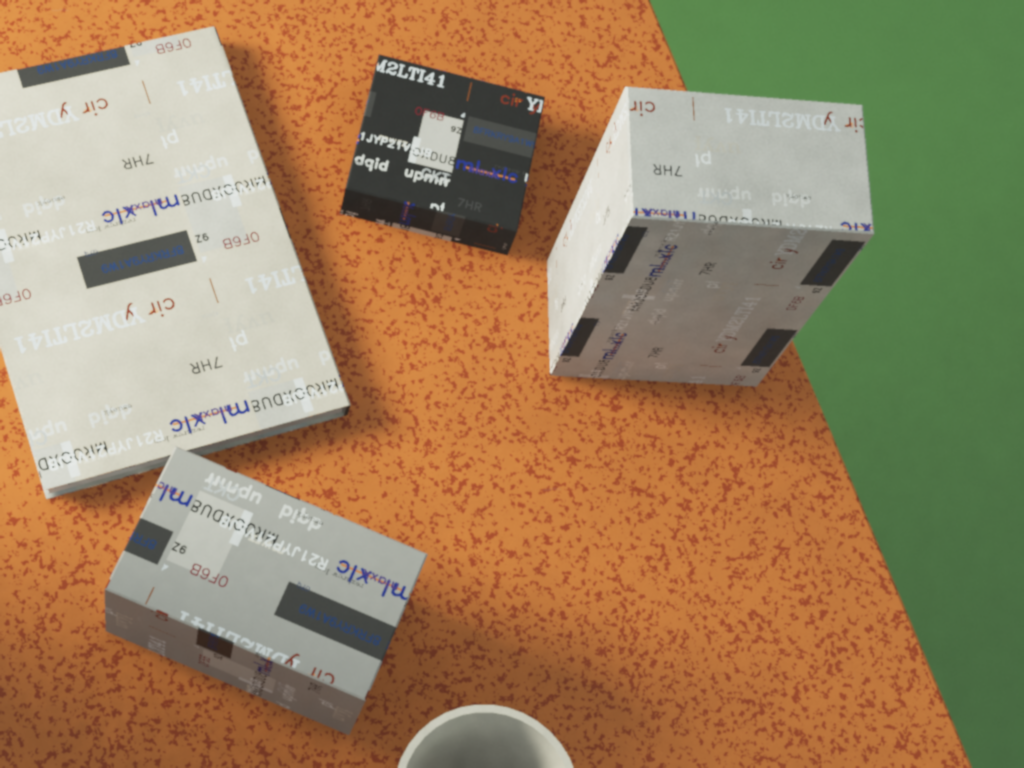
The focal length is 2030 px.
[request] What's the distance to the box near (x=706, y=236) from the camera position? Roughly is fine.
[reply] about 837 millimeters
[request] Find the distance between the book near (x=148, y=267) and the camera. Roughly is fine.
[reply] about 946 millimeters
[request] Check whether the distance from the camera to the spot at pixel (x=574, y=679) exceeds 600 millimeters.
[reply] yes
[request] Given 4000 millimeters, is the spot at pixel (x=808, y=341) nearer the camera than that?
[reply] yes
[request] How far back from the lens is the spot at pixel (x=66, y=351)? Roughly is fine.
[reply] about 923 millimeters
